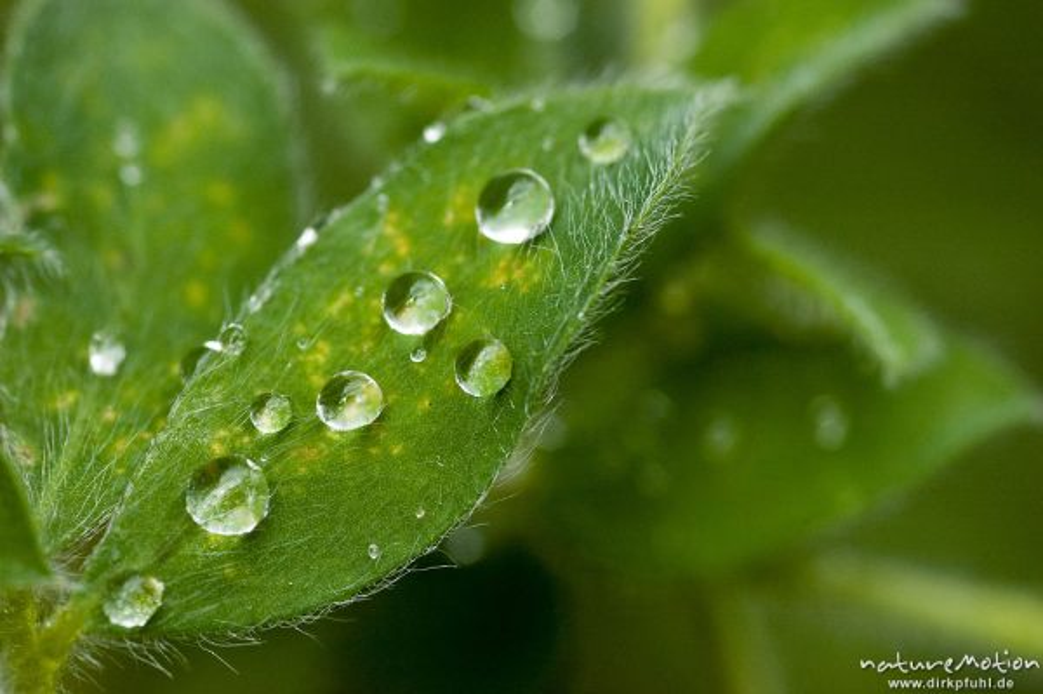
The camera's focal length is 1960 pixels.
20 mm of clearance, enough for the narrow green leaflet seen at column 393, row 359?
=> Yes
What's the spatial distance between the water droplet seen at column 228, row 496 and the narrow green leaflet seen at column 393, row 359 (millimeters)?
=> ~5 mm
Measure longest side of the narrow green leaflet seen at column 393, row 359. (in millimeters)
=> ~18 mm
